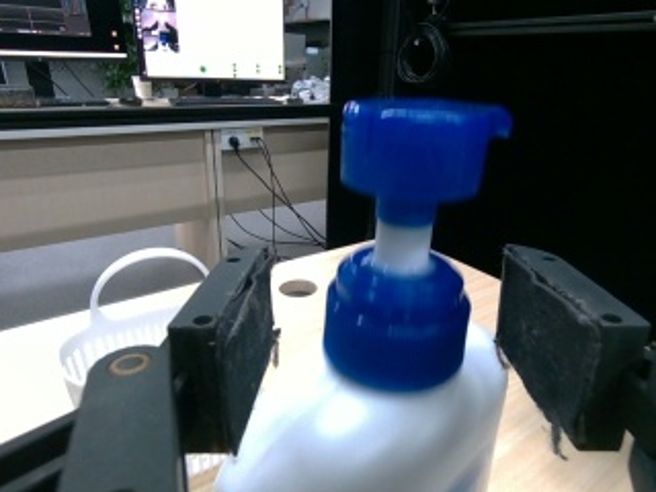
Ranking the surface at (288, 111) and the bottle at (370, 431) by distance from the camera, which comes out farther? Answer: the surface at (288, 111)
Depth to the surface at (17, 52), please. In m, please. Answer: 1.606 metres
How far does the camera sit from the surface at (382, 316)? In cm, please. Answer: 10.6 centimetres
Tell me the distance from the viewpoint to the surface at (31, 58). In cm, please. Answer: 164.5 centimetres
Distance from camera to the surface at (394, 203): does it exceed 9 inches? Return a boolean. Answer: false
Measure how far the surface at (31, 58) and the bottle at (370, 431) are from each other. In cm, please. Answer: 200.6 centimetres
